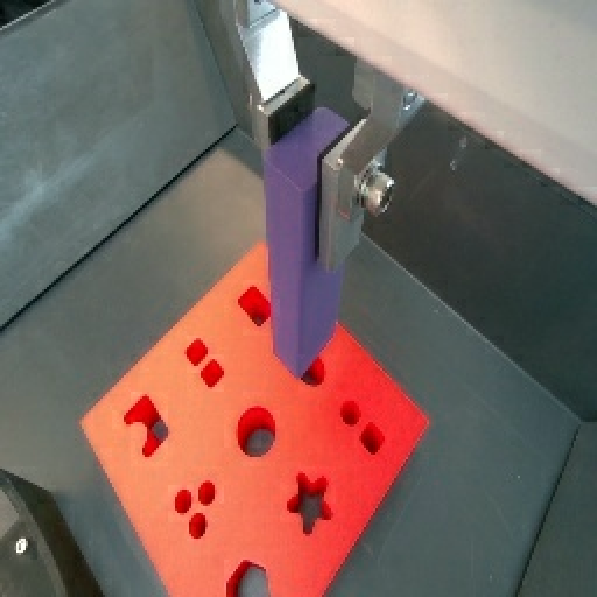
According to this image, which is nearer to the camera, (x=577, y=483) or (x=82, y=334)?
(x=577, y=483)

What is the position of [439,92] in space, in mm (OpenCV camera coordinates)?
(29, -30, 70)

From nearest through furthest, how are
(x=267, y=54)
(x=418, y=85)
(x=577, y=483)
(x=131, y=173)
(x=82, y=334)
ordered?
(x=418, y=85) < (x=267, y=54) < (x=577, y=483) < (x=82, y=334) < (x=131, y=173)

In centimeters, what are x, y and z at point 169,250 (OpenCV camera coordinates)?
(-16.1, -4.7, 47.6)

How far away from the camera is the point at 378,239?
1.547ft

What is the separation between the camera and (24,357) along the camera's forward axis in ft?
1.360

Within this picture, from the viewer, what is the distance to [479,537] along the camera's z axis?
337 millimetres

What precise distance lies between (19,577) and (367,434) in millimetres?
321

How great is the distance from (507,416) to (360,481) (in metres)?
0.187

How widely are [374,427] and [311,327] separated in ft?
0.598

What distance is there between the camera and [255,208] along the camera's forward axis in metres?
0.506

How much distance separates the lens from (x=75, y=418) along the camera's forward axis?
1.266 ft

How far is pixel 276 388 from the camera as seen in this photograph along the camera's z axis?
34.6 cm

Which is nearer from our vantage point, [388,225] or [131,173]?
[388,225]

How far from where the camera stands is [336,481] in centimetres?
31.1

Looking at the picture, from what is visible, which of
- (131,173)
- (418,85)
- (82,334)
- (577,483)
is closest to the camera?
(418,85)

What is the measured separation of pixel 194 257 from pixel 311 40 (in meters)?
0.246

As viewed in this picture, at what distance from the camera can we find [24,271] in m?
0.430

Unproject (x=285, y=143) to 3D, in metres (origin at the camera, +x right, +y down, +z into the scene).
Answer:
(-0.002, -0.042, 0.130)

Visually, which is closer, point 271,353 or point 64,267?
point 271,353

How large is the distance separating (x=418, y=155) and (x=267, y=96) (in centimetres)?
29.1

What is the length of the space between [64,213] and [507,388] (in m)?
0.540

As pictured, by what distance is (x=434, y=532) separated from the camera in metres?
0.339
